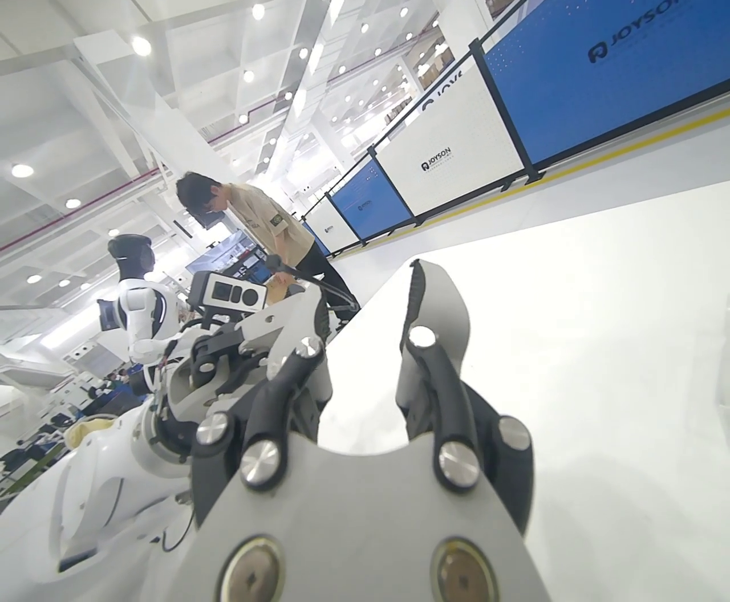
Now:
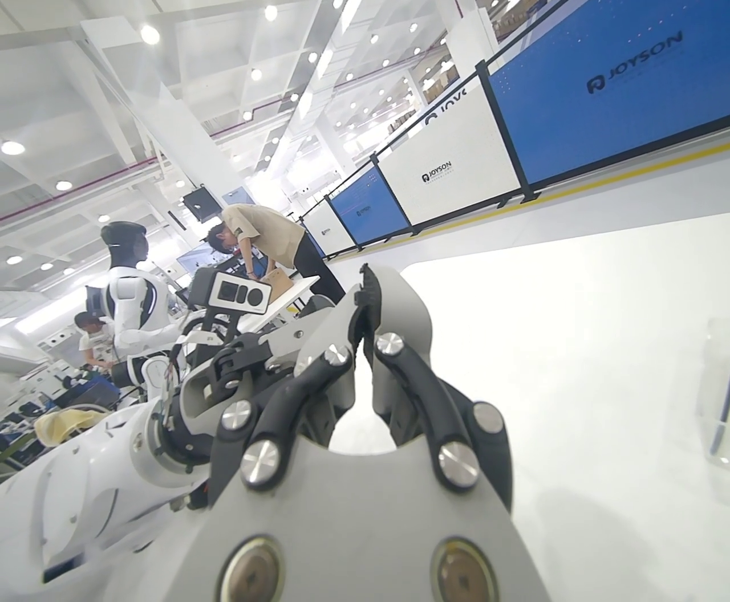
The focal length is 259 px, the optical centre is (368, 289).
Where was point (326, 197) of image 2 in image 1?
[327, 194]
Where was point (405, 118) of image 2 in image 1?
[401, 106]
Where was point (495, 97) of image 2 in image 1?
[491, 76]
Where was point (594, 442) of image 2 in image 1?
[603, 433]
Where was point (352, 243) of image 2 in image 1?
[356, 238]
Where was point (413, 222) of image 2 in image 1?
[415, 213]
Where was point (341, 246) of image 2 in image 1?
[345, 242]
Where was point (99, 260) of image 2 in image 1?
[113, 273]
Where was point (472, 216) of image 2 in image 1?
[476, 202]
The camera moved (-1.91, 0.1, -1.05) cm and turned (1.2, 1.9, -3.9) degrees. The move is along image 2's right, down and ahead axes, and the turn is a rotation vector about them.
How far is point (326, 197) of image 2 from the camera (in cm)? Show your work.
In image 1: (327, 194)
Lens distortion: small
Corrected for the turn = (327, 194) rotated by (-1.2, -1.9, 3.9) degrees = (325, 197)
Disparity in x = 325 - 326 = -1 px, too small to triangulate
Estimated depth: about 374.0 cm
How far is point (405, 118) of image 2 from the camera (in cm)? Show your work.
In image 1: (401, 106)
Lens distortion: small
Corrected for the turn = (401, 106) rotated by (-1.2, -1.9, 3.9) degrees = (404, 117)
Disparity in x = 404 - 405 = -1 px, too small to triangulate
Estimated depth: about 536.5 cm
